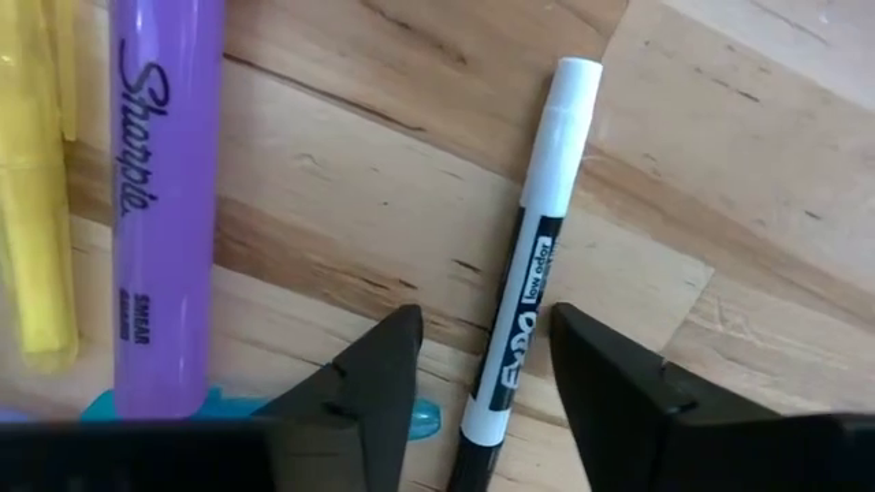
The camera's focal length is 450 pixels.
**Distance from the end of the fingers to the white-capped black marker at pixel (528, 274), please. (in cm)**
3cm

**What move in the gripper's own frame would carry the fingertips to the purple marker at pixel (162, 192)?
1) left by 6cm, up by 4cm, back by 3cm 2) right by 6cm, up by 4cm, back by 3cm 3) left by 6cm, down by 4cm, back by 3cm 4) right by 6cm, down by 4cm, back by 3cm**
1

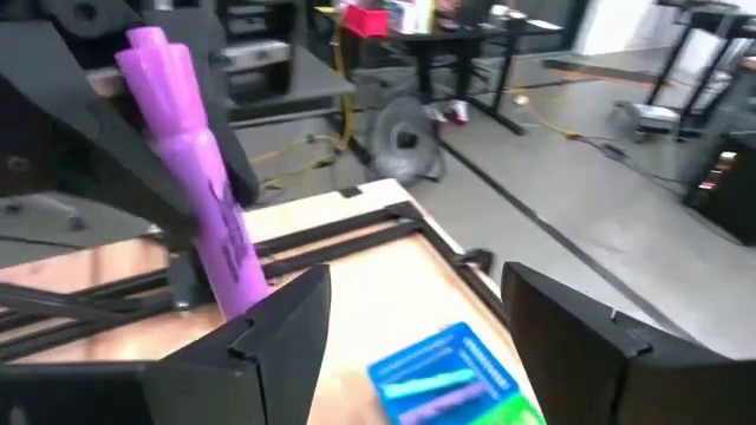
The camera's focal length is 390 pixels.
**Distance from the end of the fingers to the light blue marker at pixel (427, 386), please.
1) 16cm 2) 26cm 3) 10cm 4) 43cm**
4

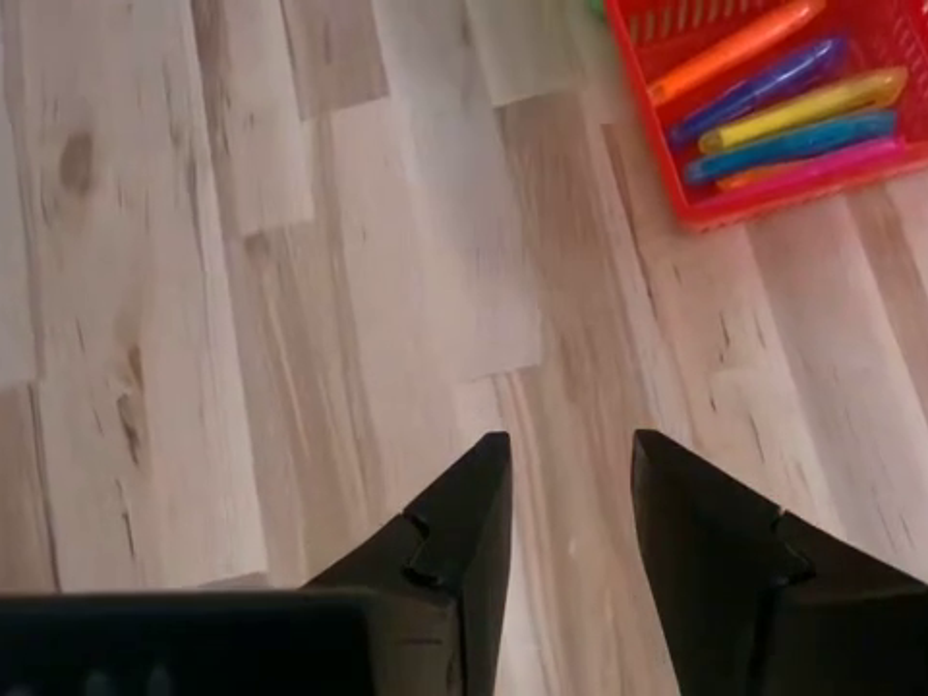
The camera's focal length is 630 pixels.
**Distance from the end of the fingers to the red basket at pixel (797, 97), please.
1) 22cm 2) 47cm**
1

